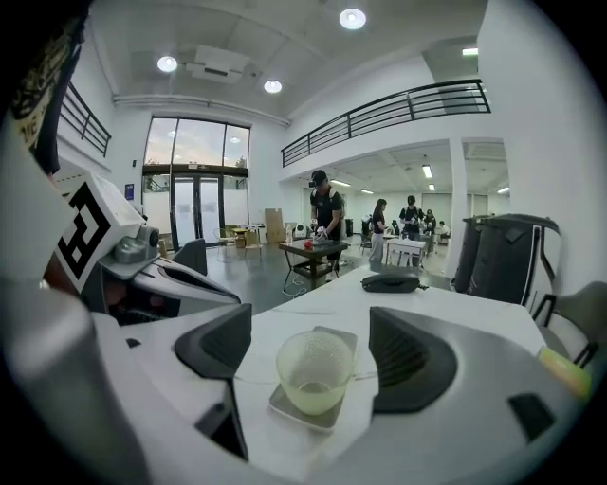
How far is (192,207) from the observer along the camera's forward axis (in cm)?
377.9

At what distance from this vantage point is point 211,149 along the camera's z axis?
3.85 m

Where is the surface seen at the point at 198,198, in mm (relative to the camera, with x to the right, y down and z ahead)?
(-3524, -1283, 3880)

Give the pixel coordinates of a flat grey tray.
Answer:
(305, 416)

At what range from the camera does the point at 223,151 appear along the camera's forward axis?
4.11 m

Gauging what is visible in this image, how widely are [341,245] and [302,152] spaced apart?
3.94 meters

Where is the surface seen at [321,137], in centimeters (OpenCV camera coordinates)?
(40.7, -295.5, 370.4)

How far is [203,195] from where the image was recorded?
3971 mm

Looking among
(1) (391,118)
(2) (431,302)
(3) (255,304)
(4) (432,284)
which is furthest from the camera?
(1) (391,118)

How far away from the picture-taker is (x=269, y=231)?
5.23 m

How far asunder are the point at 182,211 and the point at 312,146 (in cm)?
459.6

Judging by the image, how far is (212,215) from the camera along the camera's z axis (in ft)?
13.97

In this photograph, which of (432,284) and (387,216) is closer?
(432,284)

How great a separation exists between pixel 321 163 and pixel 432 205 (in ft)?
16.20

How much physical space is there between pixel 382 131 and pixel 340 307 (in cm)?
344.3

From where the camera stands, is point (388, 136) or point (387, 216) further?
point (387, 216)

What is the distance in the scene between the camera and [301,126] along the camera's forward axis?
14.331ft

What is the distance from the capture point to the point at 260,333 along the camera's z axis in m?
0.27
